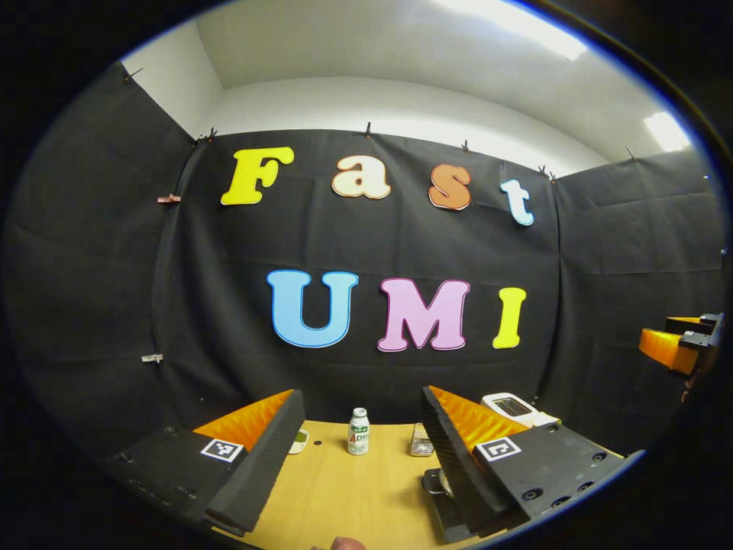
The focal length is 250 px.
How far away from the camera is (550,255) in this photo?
99.2 centimetres

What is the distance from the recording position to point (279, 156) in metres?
0.901

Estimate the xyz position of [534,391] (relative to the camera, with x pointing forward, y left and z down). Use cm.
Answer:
(91.3, -88.6, 68.1)

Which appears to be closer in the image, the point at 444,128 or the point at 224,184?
the point at 224,184

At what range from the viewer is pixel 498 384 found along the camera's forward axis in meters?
0.897

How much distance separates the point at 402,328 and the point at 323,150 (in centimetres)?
90.1

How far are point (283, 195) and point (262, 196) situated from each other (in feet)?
0.297

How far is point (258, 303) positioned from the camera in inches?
32.89

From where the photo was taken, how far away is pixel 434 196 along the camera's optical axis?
0.956 m

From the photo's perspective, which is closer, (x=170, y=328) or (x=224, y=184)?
(x=170, y=328)

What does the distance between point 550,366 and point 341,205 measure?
1.341m

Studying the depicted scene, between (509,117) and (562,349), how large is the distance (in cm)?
169.0

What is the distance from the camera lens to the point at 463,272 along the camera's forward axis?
3.047 feet

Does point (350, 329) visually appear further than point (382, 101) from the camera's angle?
No

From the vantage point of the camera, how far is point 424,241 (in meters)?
0.927

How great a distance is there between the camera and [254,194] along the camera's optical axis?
2.858 ft

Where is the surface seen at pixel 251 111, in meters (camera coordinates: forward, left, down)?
(0.941, 0.618, -1.027)

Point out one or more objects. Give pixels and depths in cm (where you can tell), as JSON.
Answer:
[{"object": "wooden table", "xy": [343, 496]}, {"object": "small bottle", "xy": [359, 441], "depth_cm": 54.4}, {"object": "pot", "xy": [437, 483]}]
